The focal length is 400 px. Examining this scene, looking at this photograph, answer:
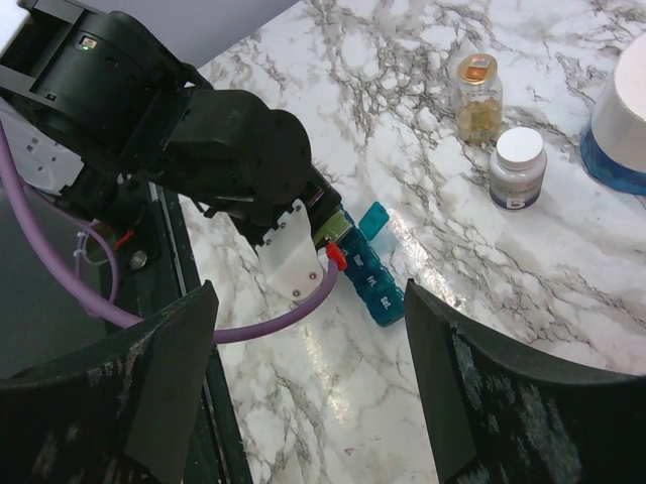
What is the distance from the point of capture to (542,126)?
44.9 centimetres

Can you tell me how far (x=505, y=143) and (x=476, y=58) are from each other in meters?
0.10

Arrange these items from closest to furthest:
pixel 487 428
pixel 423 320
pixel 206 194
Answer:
pixel 487 428
pixel 423 320
pixel 206 194

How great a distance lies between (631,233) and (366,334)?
0.28m

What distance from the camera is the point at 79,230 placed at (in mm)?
663

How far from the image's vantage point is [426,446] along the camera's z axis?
1.197ft

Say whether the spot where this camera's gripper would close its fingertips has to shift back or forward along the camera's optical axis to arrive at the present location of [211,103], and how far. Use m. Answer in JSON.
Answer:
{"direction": "forward", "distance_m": 0.082}

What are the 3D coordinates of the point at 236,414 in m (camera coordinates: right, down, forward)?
(-0.100, 0.191, 0.441)

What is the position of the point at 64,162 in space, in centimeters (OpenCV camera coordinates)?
(-31.6, -9.8, 47.3)

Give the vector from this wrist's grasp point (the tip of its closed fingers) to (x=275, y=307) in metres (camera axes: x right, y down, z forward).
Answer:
(-0.055, 0.056, 0.331)

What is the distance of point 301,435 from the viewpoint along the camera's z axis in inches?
16.09

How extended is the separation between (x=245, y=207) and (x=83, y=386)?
26.2 centimetres

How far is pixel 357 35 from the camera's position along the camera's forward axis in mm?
617

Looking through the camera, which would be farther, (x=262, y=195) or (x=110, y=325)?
(x=110, y=325)

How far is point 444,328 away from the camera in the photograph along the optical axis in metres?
0.10

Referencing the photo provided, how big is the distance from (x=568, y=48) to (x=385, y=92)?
227mm

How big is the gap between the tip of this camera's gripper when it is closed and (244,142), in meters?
0.11

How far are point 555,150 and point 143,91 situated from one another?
412mm

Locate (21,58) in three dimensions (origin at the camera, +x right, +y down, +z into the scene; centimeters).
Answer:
(-16.7, -10.2, 21.6)

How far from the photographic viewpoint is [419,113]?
51.7 cm

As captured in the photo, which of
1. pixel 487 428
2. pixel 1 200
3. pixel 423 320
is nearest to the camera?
pixel 487 428

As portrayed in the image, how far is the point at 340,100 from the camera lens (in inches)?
22.67

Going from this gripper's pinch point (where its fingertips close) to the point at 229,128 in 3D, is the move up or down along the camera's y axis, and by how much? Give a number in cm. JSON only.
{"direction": "up", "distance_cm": 8.2}

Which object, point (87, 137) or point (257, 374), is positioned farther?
point (257, 374)

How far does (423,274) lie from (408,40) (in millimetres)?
362

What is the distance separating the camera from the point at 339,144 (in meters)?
0.54

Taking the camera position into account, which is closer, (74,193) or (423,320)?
(423,320)
